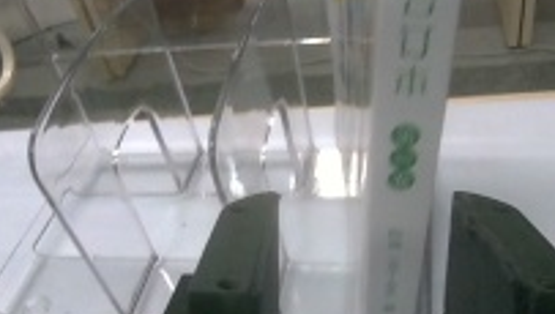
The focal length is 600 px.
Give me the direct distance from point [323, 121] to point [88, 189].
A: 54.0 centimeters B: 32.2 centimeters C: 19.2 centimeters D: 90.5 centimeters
C: 19.2 centimeters
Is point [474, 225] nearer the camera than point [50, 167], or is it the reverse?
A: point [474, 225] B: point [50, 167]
A: point [474, 225]
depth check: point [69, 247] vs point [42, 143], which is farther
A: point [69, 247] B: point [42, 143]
A: point [69, 247]
